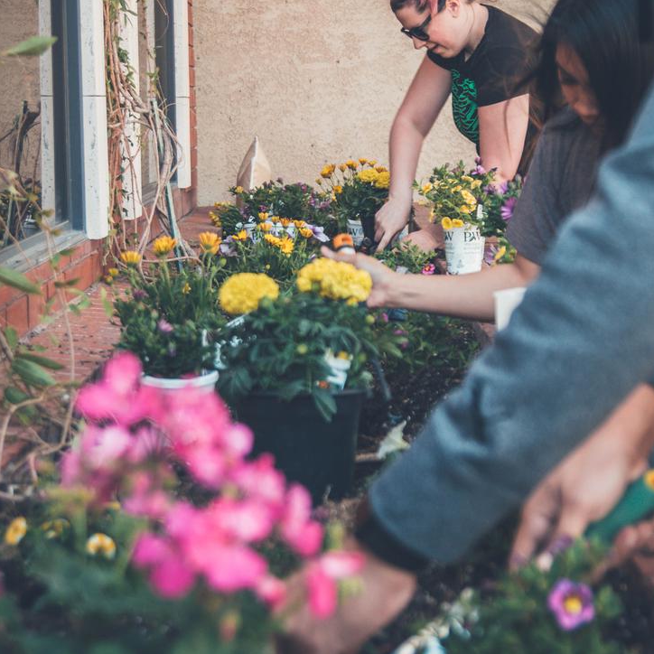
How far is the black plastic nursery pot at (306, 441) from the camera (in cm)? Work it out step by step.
Edges: (231, 406), (362, 406)
Actual size ≈ 26.8 cm
Size in pixels = 362 − 231 = 131 px
Focal length ≈ 1080 px
Distance = focal length × actual size ÷ size in pixels = 1080 × 26.8 ÷ 131 = 220.9 cm
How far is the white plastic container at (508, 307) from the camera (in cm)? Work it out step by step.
Edges: (502, 289), (502, 330)
Actual size ≈ 7.5 cm
Size in pixels = 330 − 289 = 41 px
Distance = focal length × actual size ÷ size in pixels = 1080 × 7.5 ÷ 41 = 197.6 cm
